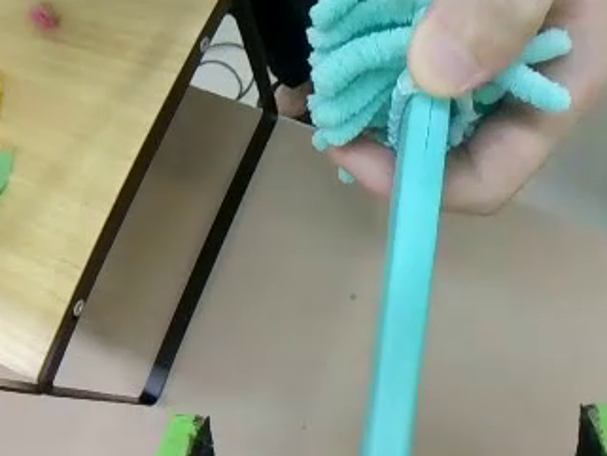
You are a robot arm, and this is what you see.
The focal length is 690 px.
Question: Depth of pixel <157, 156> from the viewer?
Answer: 453 millimeters

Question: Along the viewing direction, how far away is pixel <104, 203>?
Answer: 277 millimeters

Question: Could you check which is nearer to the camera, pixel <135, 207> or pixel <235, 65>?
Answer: pixel <135, 207>

